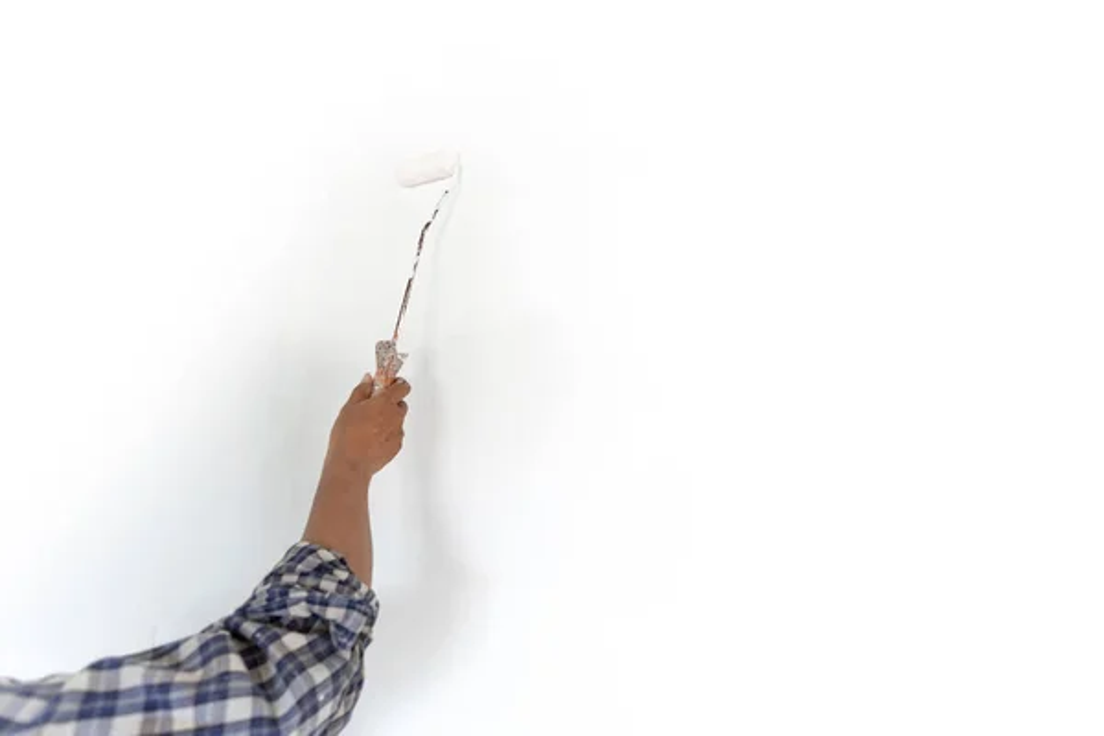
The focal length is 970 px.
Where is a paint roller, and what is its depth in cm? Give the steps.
Location: (414, 179)
Opposite edges: (381, 387), (438, 151)
Size in the image = √((438 - 381)² + (387 - 151)²) = 243 px
Real size ≈ 26.0 cm
Depth = focal length × real size / size in the image = 970 × 26.0 / 243 = 103.8 cm
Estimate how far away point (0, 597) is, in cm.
97.6
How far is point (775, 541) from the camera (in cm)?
87.8
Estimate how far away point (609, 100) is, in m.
0.971
